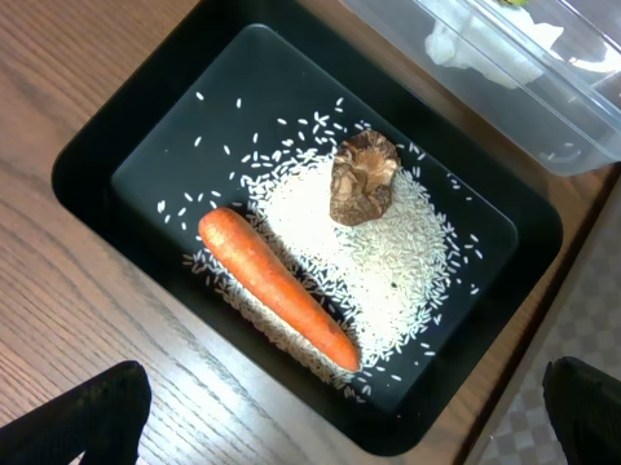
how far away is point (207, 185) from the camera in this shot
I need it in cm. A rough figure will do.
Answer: The z-distance from the camera to point (207, 185) is 29 cm.
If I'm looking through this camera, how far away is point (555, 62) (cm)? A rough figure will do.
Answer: The estimated depth of point (555, 62) from the camera is 20 cm.
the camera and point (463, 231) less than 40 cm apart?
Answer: Yes.
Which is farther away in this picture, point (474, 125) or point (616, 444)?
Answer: Of point (474, 125) and point (616, 444), the one sitting further away is point (474, 125).
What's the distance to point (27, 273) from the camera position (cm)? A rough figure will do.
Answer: Measured from the camera, point (27, 273) is 29 cm away.
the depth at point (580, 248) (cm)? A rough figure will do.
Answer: The distance between the lens and point (580, 248) is 28 cm.
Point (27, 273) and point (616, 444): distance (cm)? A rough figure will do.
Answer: The distance from point (27, 273) to point (616, 444) is 33 cm.
